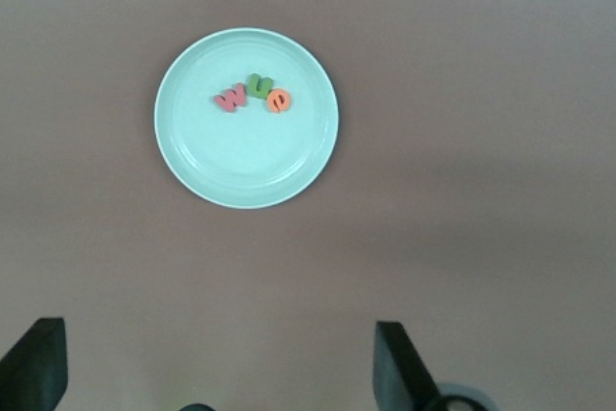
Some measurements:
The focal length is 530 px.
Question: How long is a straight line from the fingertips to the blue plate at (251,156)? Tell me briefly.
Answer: 44 cm, roughly.

